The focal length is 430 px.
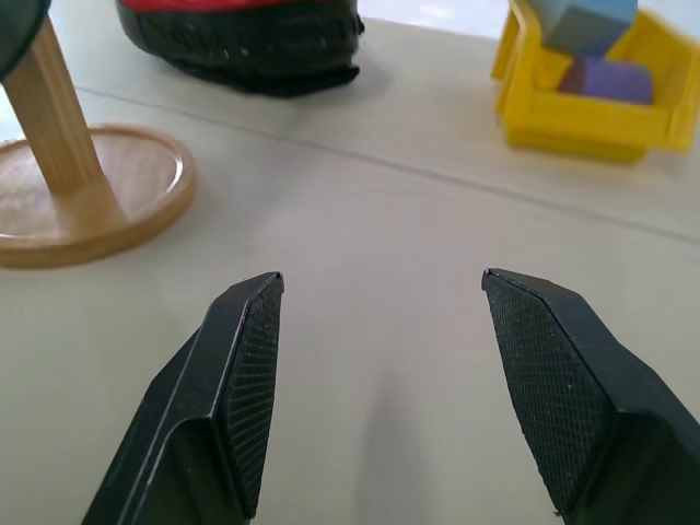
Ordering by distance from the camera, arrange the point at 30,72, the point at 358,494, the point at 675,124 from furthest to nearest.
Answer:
the point at 675,124
the point at 30,72
the point at 358,494

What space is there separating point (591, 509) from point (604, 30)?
1.197 ft

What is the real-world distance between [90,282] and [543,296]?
8.05 inches

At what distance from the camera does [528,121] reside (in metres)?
0.31

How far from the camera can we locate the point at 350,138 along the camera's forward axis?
1.060ft

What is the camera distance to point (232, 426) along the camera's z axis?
0.204 ft

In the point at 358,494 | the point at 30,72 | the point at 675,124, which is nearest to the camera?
the point at 358,494

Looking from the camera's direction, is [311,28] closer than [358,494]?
No

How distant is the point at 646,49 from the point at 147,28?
1.321 feet

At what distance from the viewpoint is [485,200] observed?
0.904 feet

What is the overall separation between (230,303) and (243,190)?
0.20m

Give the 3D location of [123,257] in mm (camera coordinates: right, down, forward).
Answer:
(-113, -2, 219)

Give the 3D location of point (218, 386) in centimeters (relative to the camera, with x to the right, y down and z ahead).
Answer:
(-1.8, 1.8, 6.1)

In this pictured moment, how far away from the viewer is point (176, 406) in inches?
2.33

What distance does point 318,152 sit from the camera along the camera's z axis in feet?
1.00

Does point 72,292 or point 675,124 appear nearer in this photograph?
point 72,292

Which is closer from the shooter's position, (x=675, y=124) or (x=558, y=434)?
(x=558, y=434)

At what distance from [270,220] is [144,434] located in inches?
7.65

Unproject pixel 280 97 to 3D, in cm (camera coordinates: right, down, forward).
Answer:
(-5.4, -13.9, 36.3)

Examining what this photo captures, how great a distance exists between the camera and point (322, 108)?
1.163 ft

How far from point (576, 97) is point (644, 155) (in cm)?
8.3

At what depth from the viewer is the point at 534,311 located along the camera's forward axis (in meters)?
0.08

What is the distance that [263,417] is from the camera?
3.02 inches
